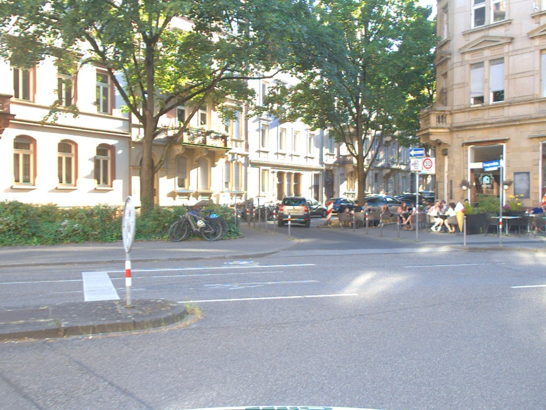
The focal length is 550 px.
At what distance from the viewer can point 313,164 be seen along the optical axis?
50052mm

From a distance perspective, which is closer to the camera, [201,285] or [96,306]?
[96,306]

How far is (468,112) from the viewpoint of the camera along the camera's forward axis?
27.5m

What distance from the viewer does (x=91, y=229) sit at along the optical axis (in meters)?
17.7

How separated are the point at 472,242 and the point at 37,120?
20368 mm

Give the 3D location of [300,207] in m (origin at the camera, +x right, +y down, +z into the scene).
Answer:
(1.51, 0.13, 30.29)

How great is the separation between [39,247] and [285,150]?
31213 mm

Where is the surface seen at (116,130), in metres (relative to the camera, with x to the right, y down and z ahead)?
(-8.77, -3.98, 30.67)

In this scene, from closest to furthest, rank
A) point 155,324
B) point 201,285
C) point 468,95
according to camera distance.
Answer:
1. point 155,324
2. point 201,285
3. point 468,95

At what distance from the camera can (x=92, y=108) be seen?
29.2 metres

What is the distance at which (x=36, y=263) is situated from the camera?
13.5m

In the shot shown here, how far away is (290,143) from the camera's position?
154ft

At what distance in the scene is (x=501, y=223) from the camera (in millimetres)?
21927

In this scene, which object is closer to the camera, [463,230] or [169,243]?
[169,243]

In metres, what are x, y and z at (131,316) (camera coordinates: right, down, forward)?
(-1.69, 1.27, 6.56)

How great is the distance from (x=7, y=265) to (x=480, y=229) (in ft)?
59.2

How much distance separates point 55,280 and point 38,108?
18.6 m

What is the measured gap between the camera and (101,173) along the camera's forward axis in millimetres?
30112

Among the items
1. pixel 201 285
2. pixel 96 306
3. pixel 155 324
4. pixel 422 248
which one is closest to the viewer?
pixel 155 324

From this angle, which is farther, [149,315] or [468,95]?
[468,95]

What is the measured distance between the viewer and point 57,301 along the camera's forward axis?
7.97m

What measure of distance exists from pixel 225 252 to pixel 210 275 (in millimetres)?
5041

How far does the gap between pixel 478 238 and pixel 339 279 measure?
12.4 meters
